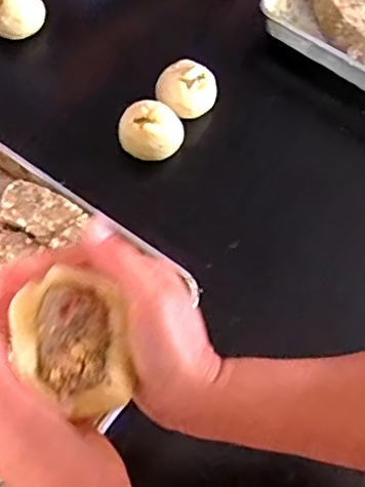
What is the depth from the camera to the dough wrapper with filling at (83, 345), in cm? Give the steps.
Opposite edges: (70, 265), (70, 420)
Actual size across the view ≈ 9.2 cm
Size in pixels = 420 - 265 = 155 px
Focal length ≈ 590 px
Depth = focal length * actual size / size in pixels = 590 * 9.2 / 155 = 35.0 cm
